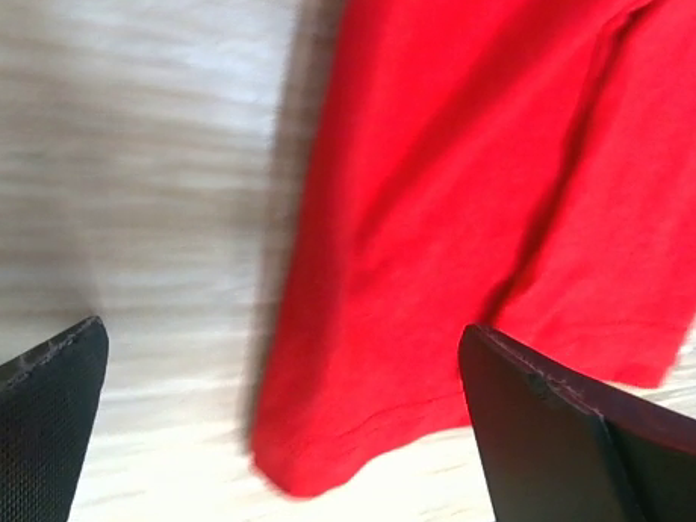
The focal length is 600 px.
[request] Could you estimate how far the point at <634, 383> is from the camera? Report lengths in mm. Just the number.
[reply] 294
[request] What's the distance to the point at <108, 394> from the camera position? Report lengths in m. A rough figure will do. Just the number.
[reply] 0.16
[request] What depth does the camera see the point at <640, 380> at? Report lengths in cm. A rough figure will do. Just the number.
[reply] 29
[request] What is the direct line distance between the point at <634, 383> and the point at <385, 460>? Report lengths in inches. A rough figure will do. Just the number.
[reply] 5
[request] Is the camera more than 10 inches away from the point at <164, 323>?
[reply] no
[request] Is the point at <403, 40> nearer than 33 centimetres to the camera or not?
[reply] yes
